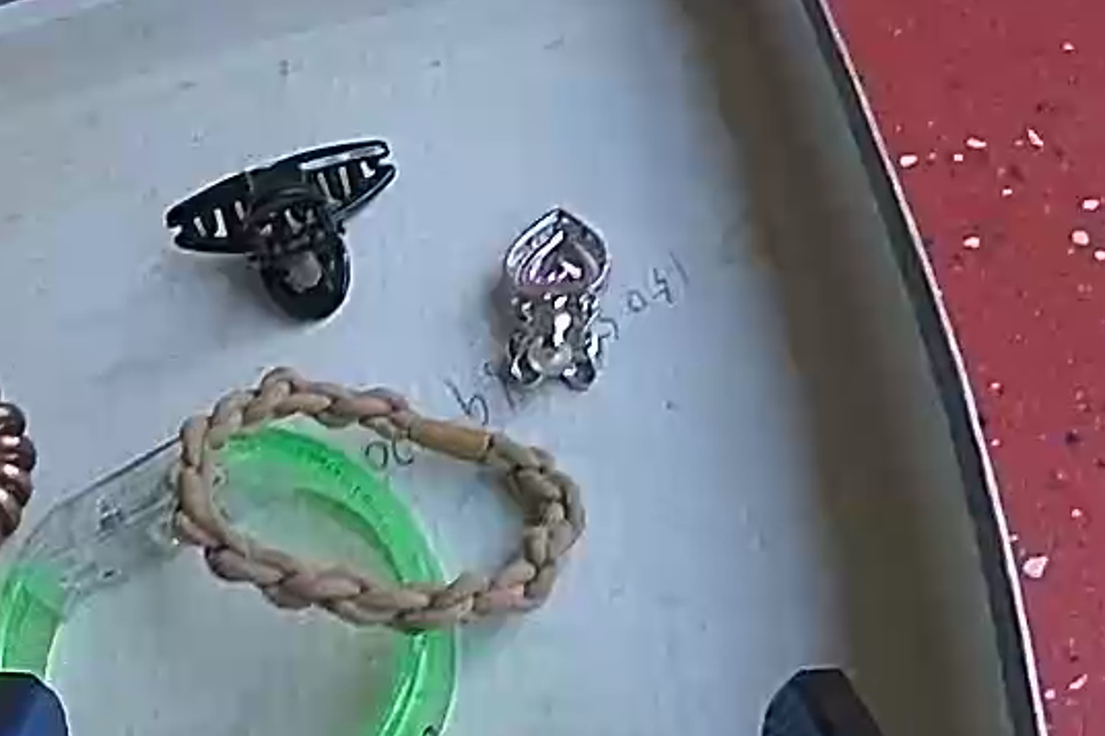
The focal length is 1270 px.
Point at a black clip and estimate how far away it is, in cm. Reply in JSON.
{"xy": [277, 217], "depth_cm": 22.6}
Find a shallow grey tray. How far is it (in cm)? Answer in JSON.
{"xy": [586, 21], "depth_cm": 26.1}
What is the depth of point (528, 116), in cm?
24.9
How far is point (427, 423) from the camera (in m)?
0.200
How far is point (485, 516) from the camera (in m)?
0.198
